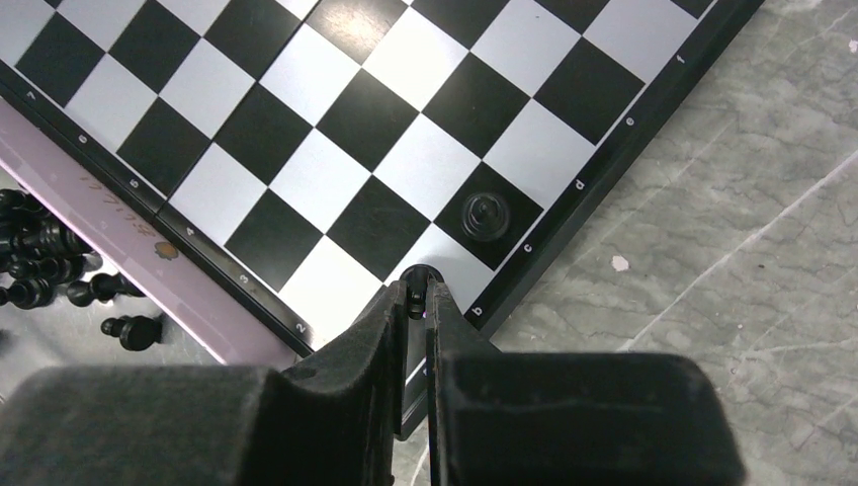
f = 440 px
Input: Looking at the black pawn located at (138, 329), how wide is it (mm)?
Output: roughly 14 mm
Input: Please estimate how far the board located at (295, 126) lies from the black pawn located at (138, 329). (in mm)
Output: roughly 114 mm
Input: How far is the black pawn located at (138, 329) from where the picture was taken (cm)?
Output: roughly 19.1 cm
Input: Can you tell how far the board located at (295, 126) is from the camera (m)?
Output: roughly 0.183 m
